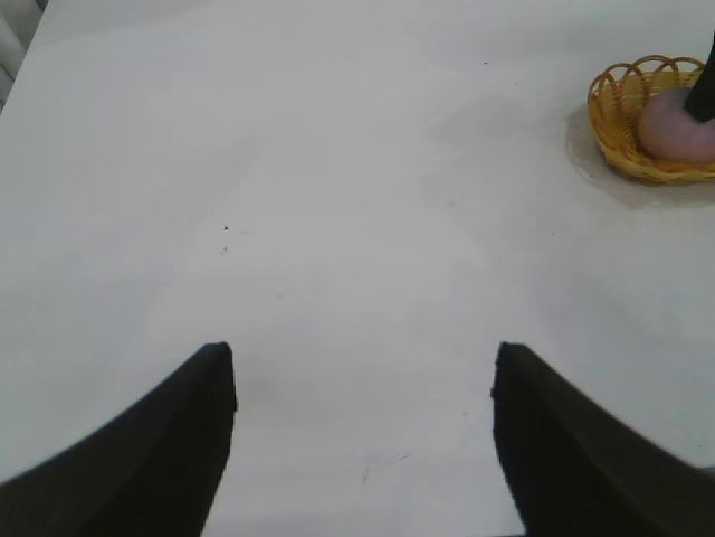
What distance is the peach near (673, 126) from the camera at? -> Approx. 41.4 cm.
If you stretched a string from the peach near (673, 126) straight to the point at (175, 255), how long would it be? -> Approx. 36.6 cm.
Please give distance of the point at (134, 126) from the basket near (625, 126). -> Approx. 39.9 cm.
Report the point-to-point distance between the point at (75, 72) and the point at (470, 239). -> Approx. 38.9 cm.
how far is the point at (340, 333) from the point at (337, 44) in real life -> Approx. 30.6 cm.
